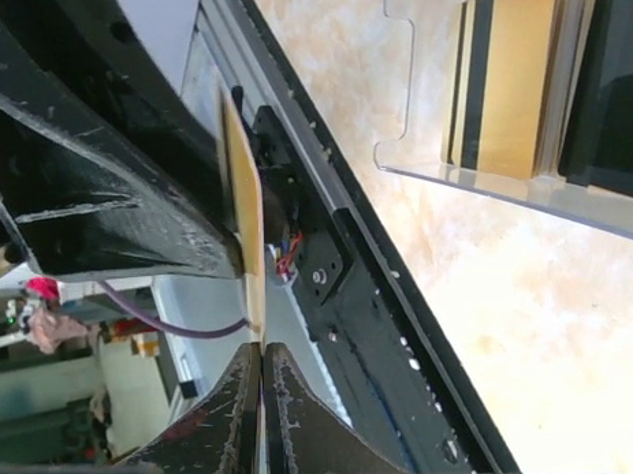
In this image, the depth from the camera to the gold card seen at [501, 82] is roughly 30.4 cm.
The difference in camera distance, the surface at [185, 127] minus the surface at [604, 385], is -13.3 cm.
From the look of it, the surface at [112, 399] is 575.1 cm from the camera.
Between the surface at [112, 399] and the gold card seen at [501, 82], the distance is 610.1 cm.
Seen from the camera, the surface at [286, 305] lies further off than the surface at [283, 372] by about 48.2 cm.
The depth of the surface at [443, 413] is 41.1 cm.
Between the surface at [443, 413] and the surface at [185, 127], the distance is 31.4 cm.
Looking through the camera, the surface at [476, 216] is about 36.6 cm away.
